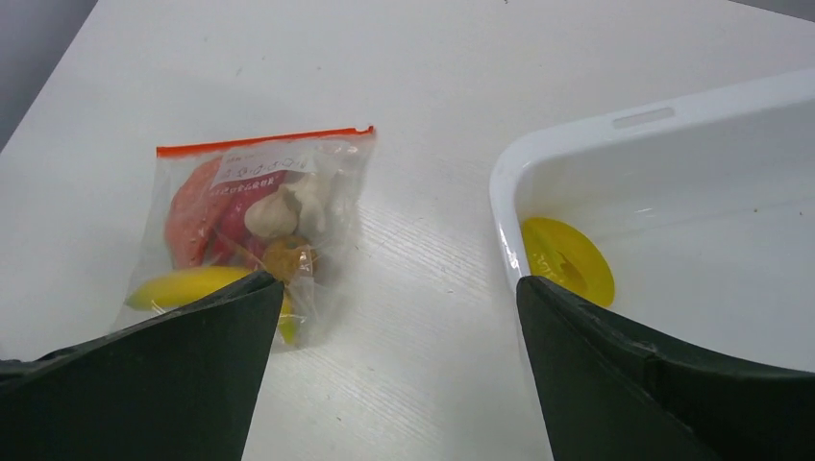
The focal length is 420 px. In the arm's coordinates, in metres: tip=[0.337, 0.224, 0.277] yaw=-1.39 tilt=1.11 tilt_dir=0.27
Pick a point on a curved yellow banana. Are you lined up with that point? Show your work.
Curved yellow banana: pixel (177, 288)
Spot straight below the gripper: (448, 307)
Offset right in the picture ~ -0.238 m
Offset up in the picture ~ 0.015 m
Picture right, in the arm's axes = (cos(yaw), sin(yaw)) = (cos(-1.39), sin(-1.39)) = (0.180, -0.984)
Picture up, in the arm's axes = (-sin(yaw), cos(yaw)) = (0.984, 0.180)
Move = offset right * picture right + offset up * picture up = -0.238 * (0.180, -0.984) + 0.015 * (0.984, 0.180) = (-0.028, 0.237) m
New position = tip + move = (0.337, 0.224) + (-0.028, 0.237) = (0.309, 0.461) m
Length of the move = sqrt((-0.028)**2 + 0.237**2) = 0.239 m
Lined up (within 0.02 m)? 0.239 >= 0.02, so no
